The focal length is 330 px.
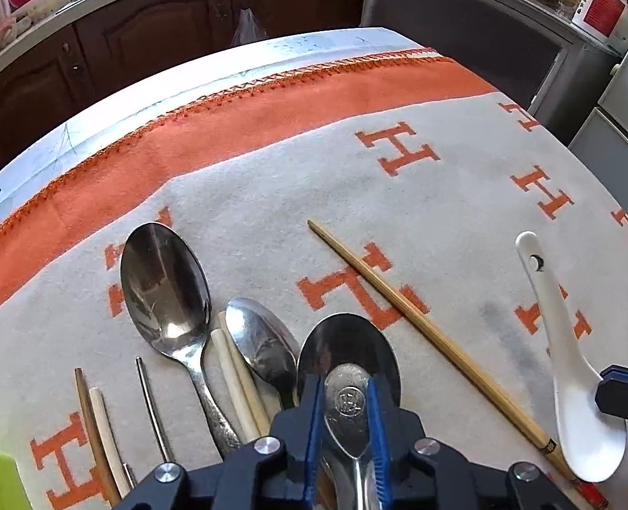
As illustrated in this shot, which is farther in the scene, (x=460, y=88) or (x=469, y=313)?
(x=460, y=88)

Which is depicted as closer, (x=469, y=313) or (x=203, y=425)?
(x=203, y=425)

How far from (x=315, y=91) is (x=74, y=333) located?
0.793 feet

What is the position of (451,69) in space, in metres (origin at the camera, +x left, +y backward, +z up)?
(-0.145, -0.297, 0.214)

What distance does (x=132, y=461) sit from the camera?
0.342 feet

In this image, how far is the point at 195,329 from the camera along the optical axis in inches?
5.11

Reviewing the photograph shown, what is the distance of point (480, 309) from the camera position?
14.7 centimetres

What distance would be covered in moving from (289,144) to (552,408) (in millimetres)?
219

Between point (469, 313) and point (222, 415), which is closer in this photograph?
point (222, 415)

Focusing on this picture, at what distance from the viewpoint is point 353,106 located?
0.234m

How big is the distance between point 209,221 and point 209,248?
0.018 m

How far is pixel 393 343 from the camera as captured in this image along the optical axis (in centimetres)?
13.7

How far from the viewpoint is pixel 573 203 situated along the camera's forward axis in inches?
7.74

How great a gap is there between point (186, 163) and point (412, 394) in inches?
7.29

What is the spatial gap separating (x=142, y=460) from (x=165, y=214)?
0.128 m

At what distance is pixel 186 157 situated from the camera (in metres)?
0.197

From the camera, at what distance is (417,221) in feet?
0.572

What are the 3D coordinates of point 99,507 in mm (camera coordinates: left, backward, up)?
(104, -89, -108)

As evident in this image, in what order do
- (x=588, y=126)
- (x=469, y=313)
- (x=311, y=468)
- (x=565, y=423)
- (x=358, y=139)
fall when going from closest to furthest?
(x=311, y=468) < (x=565, y=423) < (x=469, y=313) < (x=358, y=139) < (x=588, y=126)

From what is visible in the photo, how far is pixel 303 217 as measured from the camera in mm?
173

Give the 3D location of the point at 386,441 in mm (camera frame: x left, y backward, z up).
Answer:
(-20, -78, -51)

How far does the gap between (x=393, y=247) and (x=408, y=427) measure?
98 millimetres

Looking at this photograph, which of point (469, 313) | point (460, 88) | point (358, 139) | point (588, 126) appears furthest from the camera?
point (588, 126)
